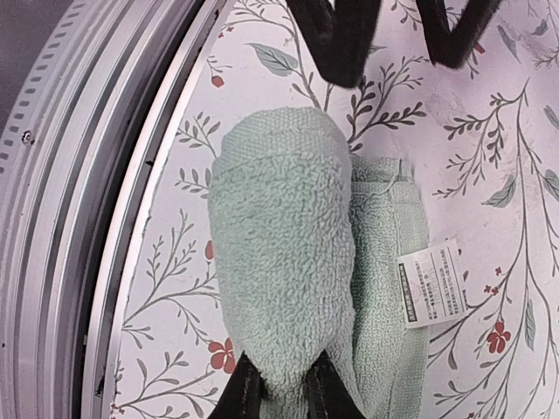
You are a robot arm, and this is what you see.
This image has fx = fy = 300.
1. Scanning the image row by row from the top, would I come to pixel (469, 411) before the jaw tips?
No.
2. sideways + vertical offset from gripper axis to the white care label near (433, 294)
Right 6.2 centimetres and up 0.9 centimetres.
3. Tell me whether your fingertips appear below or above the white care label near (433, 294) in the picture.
Below.
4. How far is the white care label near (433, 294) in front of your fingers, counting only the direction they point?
2.0 centimetres.
